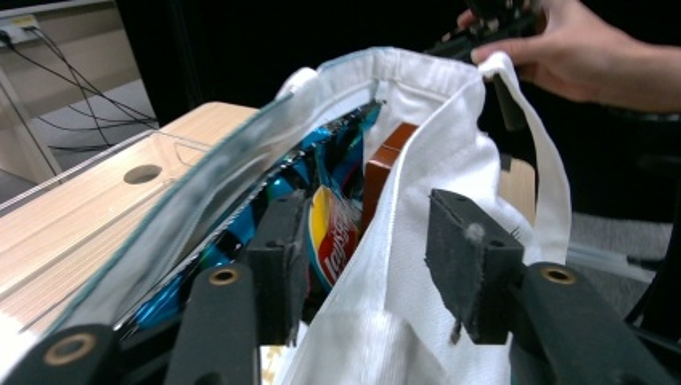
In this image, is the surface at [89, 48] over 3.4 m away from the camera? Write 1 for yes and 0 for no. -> 0
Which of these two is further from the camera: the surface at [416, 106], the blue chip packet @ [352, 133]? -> The surface at [416, 106]
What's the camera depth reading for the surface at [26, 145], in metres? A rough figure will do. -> Approx. 1.35 m
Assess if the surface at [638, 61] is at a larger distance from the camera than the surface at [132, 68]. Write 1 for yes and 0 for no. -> 0
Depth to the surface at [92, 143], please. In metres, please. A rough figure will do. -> Approx. 1.78 m
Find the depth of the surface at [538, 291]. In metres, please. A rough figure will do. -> Approx. 0.06 m
